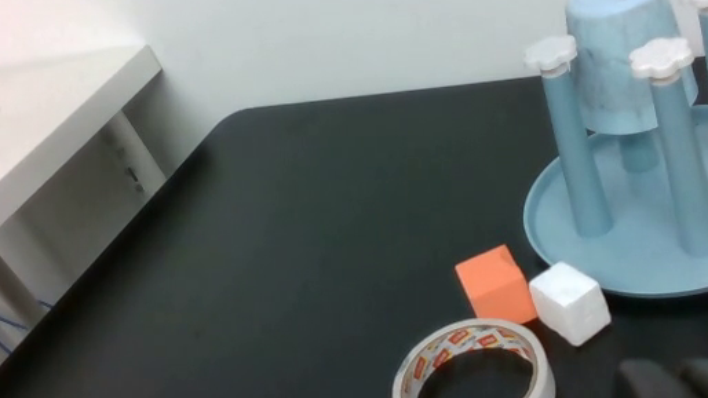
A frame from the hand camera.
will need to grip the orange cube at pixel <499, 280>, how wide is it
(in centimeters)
Approximately 3.5 cm.
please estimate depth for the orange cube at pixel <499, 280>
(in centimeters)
I'd estimate 48.0 cm.
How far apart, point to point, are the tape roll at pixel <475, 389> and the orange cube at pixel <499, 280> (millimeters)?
63 mm or so.
